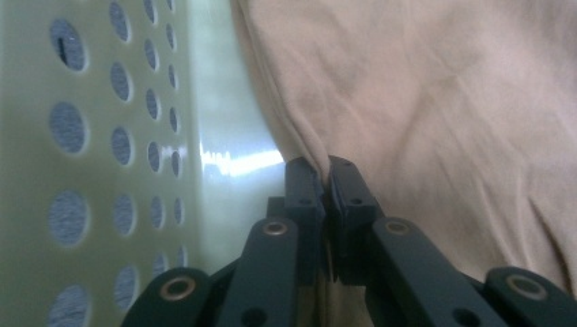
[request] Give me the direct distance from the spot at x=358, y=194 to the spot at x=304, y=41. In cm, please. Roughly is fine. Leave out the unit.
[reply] 6
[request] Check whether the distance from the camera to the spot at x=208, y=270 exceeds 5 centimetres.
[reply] Yes
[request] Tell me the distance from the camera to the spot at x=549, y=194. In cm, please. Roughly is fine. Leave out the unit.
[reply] 9
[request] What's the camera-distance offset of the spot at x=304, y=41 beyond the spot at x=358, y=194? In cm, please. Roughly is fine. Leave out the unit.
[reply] 2
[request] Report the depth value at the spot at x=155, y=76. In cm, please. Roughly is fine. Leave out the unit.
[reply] 9
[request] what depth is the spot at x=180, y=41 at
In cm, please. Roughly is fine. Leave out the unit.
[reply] 11
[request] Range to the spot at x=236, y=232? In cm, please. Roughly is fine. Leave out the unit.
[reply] 11
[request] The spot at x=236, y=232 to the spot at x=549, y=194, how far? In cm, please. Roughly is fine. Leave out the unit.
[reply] 11
